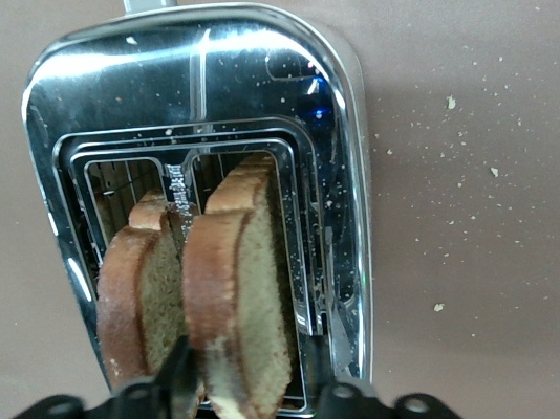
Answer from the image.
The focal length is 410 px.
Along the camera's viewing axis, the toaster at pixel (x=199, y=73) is 6.0 in out.
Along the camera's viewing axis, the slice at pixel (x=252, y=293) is 5.9 in out.
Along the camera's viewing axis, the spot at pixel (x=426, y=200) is 13.4 in out.
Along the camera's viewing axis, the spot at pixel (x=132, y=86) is 6.3 in out.
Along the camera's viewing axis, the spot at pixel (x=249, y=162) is 7.1 in out.
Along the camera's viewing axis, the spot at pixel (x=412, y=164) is 13.1 in out.
